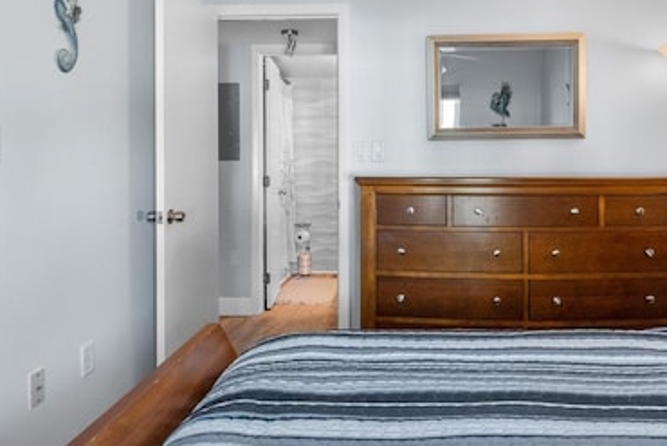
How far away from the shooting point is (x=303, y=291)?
4.72 meters

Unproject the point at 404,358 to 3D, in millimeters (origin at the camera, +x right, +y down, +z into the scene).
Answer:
(165, 295, 1165)

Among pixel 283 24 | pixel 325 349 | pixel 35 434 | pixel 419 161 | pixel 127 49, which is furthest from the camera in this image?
pixel 283 24

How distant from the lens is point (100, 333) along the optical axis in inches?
87.5

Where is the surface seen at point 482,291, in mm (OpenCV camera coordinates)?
(722, 320, 2423)

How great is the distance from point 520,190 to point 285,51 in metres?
2.27

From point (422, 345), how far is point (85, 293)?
145 cm

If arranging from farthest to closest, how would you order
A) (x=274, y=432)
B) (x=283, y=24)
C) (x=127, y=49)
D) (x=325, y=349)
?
(x=283, y=24), (x=127, y=49), (x=325, y=349), (x=274, y=432)

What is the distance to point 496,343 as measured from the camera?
4.02ft

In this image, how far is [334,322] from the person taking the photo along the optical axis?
3768 millimetres

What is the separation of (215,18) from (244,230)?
1713mm

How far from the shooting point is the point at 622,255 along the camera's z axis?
2327 mm

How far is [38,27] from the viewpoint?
69.3 inches

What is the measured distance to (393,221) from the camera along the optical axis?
2.49 m

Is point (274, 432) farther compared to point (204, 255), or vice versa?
point (204, 255)

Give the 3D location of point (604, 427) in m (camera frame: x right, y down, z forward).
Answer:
(0.45, 0.33, 0.83)

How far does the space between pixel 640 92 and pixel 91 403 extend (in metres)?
3.07

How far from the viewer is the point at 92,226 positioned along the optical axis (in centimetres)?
213

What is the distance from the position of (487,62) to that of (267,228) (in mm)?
2259

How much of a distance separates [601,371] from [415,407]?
0.42 metres

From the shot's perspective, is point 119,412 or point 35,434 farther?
point 35,434

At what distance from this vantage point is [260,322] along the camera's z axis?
391 cm

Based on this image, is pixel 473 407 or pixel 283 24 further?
pixel 283 24
